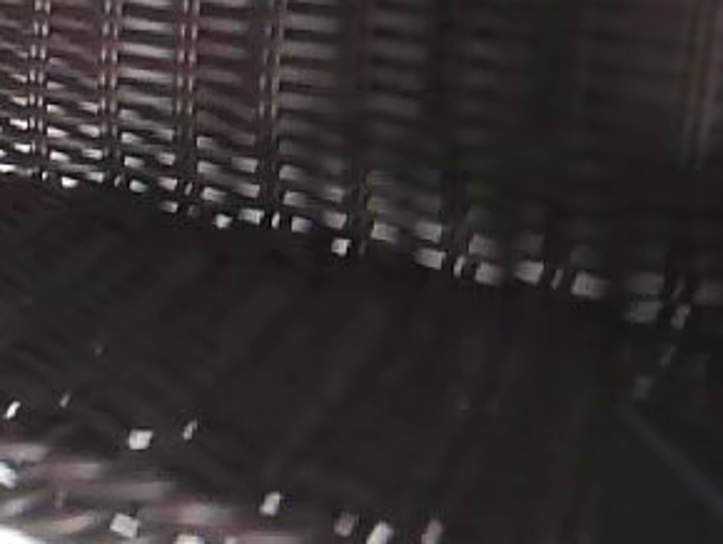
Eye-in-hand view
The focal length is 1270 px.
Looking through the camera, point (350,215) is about 25.3cm away.
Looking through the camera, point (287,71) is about 25.4cm away.
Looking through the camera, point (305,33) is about 25.2cm away.
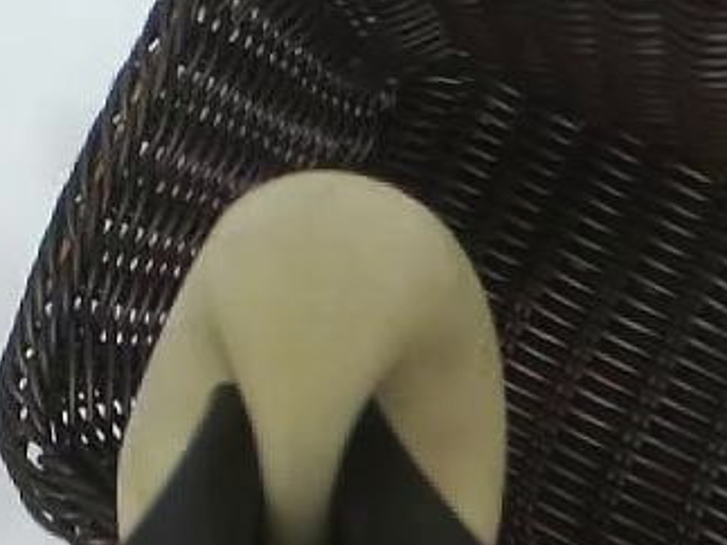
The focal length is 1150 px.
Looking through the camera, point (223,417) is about 10.8cm away.
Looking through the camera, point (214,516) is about 9.1cm away.
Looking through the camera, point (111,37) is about 40.5cm away.
